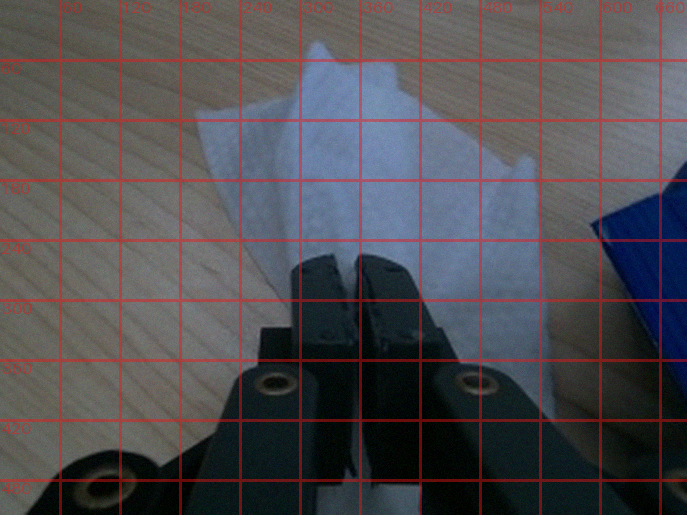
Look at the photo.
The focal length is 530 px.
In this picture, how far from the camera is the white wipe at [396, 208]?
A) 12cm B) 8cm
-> A
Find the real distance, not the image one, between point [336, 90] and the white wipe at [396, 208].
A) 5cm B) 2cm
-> A
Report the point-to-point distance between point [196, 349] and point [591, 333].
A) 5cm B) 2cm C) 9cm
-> C
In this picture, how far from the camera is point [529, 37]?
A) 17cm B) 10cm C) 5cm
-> A
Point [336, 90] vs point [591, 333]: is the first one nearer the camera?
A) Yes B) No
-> B
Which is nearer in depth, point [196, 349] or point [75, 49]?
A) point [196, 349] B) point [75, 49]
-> A
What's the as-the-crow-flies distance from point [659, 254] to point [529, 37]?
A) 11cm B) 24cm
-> A
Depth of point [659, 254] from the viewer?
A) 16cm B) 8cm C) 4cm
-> B
